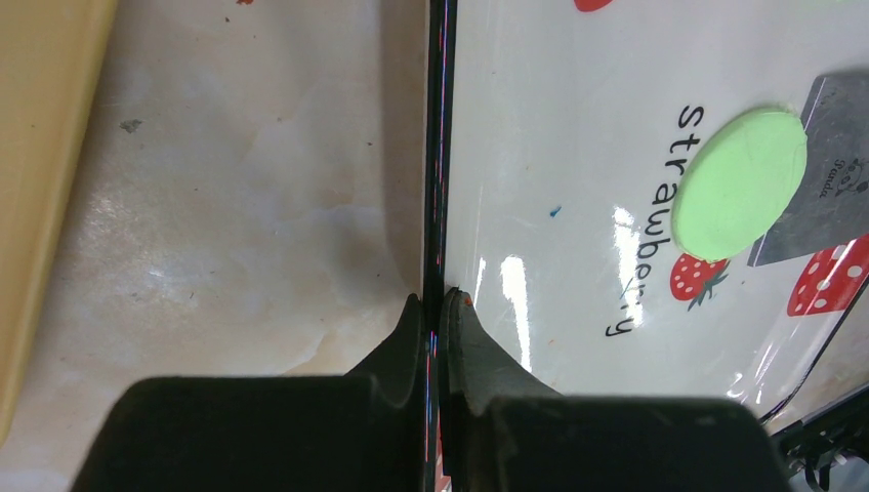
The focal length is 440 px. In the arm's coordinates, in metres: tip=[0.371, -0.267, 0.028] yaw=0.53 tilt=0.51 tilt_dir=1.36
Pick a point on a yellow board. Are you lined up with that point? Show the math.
Yellow board: pixel (52, 30)
Spot straight below the gripper: (432, 288)
Error right in the image ≈ -0.080 m
Error up in the image ≈ 0.084 m
Image right, in the arm's axes = (cos(yaw), sin(yaw)) = (cos(0.53), sin(0.53)) = (0.863, 0.506)
Image up, in the arm's axes = (-sin(yaw), cos(yaw)) = (-0.506, 0.863)
Move = error right * image right + error up * image up = -0.080 * (0.863, 0.506) + 0.084 * (-0.506, 0.863) = (-0.112, 0.032) m
New position = tip + move = (0.371, -0.267) + (-0.112, 0.032) = (0.259, -0.235) m
Distance to move = sqrt((-0.112)^2 + 0.032^2) = 0.116 m
Lined up (within 0.02 m)? 0.116 >= 0.02, so no
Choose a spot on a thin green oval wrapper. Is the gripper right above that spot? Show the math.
Thin green oval wrapper: pixel (743, 176)
Spot straight below the gripper: (432, 288)
Error right in the image ≈ 0.131 m
Error up in the image ≈ 0.028 m
Image right, in the arm's axes = (cos(yaw), sin(yaw)) = (cos(0.53), sin(0.53)) = (0.863, 0.506)
Image up, in the arm's axes = (-sin(yaw), cos(yaw)) = (-0.506, 0.863)
Move = error right * image right + error up * image up = 0.131 * (0.863, 0.506) + 0.028 * (-0.506, 0.863) = (0.099, 0.090) m
New position = tip + move = (0.371, -0.267) + (0.099, 0.090) = (0.470, -0.177) m
Distance to move = sqrt(0.099^2 + 0.090^2) = 0.134 m
Lined up (within 0.02 m)? 0.134 >= 0.02, so no
